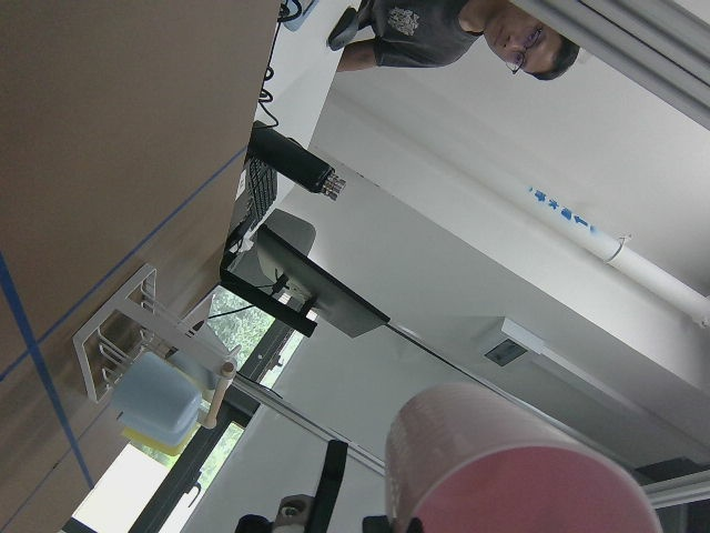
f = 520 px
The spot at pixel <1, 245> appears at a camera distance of 38 centimetres.
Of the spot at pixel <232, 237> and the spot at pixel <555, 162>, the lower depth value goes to the spot at pixel <232, 237>.
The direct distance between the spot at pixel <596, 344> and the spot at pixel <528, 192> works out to 81 centimetres.
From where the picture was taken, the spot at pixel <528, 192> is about 250 centimetres away.
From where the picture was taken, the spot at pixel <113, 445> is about 109 centimetres away.
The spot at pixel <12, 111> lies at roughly 32 centimetres from the camera.
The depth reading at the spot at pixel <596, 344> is 251 centimetres.
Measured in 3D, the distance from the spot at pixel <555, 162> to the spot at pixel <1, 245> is 271 centimetres.
